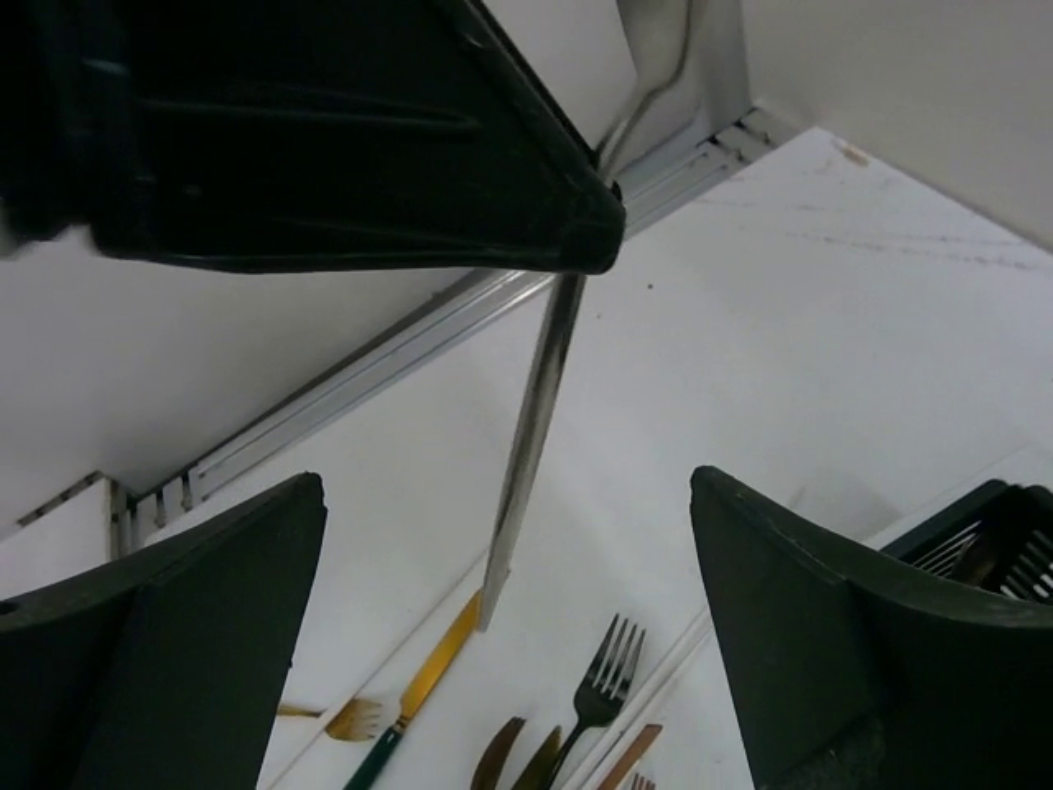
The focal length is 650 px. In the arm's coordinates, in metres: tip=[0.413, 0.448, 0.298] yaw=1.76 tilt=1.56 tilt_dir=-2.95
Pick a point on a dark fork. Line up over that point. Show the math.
Dark fork: pixel (601, 695)
Where the gripper would land: (670, 735)
Gap right in the image ~ -0.034 m
Gap up in the image ~ 0.023 m
Image right, in the arm's axes = (cos(yaw), sin(yaw)) = (cos(1.76), sin(1.76)) = (-0.188, 0.982)
Image up, in the arm's axes = (-sin(yaw), cos(yaw)) = (-0.982, -0.188)
Move = gap right * image right + gap up * image up = -0.034 * (-0.188, 0.982) + 0.023 * (-0.982, -0.188) = (-0.016, -0.038) m
Target = tip + move = (0.413, 0.448) + (-0.016, -0.038) = (0.397, 0.410) m
Length of the move = sqrt((-0.016)**2 + (-0.038)**2) = 0.041 m
Lined up to begin with (within 0.02 m)? 0.041 >= 0.02, so no
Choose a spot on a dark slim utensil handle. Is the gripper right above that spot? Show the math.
Dark slim utensil handle: pixel (382, 749)
Where the gripper would land: (670, 735)
Gap right in the image ~ -0.171 m
Gap up in the image ~ 0.004 m
Image right, in the arm's axes = (cos(yaw), sin(yaw)) = (cos(1.76), sin(1.76)) = (-0.188, 0.982)
Image up, in the arm's axes = (-sin(yaw), cos(yaw)) = (-0.982, -0.188)
Move = gap right * image right + gap up * image up = -0.171 * (-0.188, 0.982) + 0.004 * (-0.982, -0.188) = (0.028, -0.169) m
Target = tip + move = (0.413, 0.448) + (0.028, -0.169) = (0.441, 0.279) m
Length of the move = sqrt(0.028**2 + (-0.169)**2) = 0.171 m
Lined up (within 0.02 m)? 0.171 >= 0.02, so no
